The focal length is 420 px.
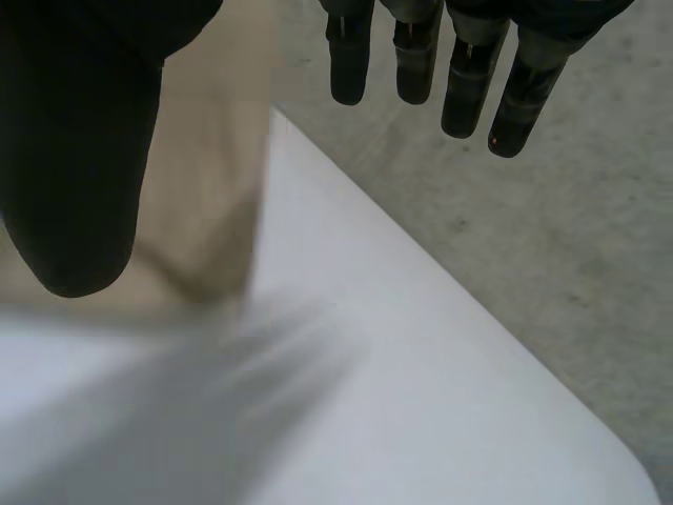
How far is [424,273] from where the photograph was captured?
0.622 metres

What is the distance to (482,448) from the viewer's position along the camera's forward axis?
14.01 inches

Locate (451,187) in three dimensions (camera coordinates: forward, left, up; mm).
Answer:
(686, -197, 101)

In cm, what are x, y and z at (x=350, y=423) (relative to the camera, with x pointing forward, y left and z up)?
(27.7, -1.2, -11.7)

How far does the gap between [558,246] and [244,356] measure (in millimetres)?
543

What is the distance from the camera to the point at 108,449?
0.175m

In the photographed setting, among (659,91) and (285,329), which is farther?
(659,91)

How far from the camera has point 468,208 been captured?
2.227ft

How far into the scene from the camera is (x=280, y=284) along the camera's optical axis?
354 millimetres

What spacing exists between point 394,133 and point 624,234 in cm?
38.0

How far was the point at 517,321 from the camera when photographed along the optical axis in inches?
26.31

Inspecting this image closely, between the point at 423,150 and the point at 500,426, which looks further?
the point at 423,150

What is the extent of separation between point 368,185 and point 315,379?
0.509 meters

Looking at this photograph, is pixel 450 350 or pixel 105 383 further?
pixel 450 350

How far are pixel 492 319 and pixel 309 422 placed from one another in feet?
1.619

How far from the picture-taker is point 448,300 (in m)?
0.600

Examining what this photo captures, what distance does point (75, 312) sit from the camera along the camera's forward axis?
215mm

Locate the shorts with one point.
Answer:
(211, 179)
